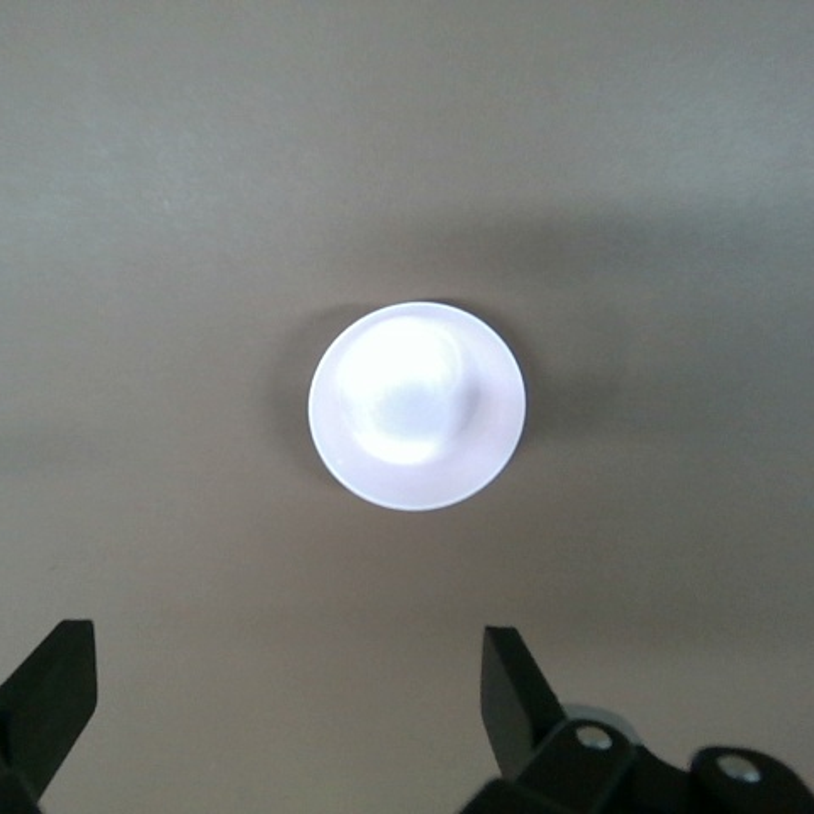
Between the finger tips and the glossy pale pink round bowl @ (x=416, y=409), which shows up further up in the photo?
the glossy pale pink round bowl @ (x=416, y=409)
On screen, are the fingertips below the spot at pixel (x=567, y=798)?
no
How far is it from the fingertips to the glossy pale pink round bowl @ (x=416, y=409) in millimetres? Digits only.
247
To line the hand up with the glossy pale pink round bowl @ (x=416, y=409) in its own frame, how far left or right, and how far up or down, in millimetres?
right: 61, up: 45
